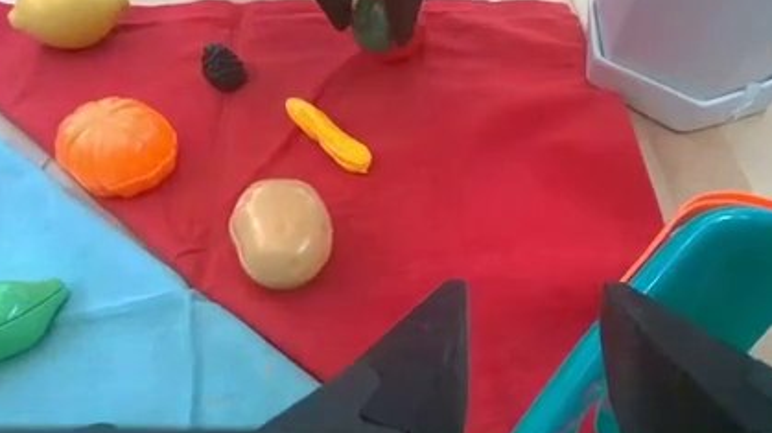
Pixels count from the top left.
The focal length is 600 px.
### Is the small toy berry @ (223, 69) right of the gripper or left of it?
Left

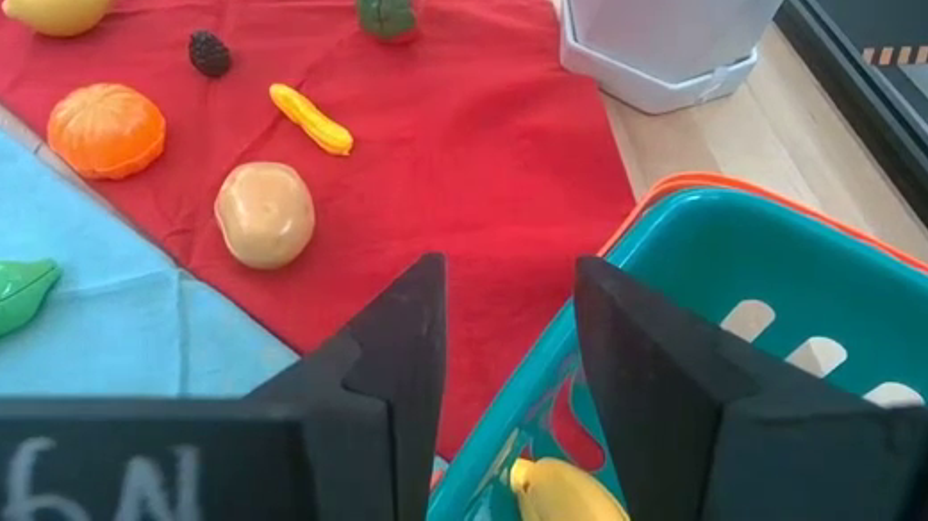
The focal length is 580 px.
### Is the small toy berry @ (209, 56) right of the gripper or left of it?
Left

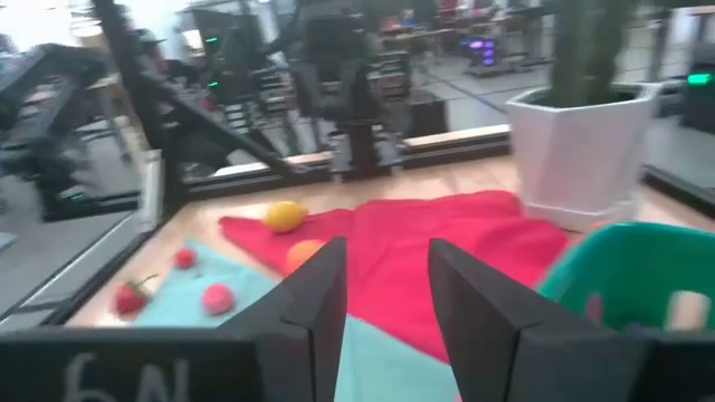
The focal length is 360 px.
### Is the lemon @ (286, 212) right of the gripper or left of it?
Left

